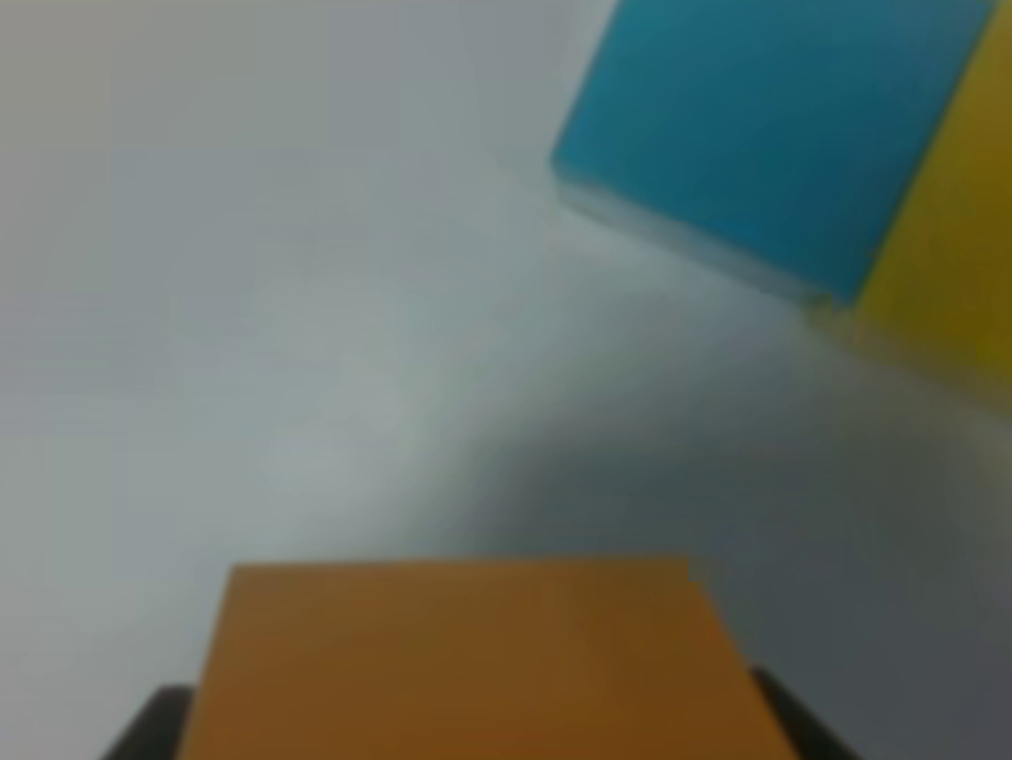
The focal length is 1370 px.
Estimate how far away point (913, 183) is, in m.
0.167
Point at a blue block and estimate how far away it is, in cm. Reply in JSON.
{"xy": [787, 50], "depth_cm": 16.8}
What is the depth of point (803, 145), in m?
0.168
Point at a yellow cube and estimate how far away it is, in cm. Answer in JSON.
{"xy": [997, 276], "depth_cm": 16.6}
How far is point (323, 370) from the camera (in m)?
0.219
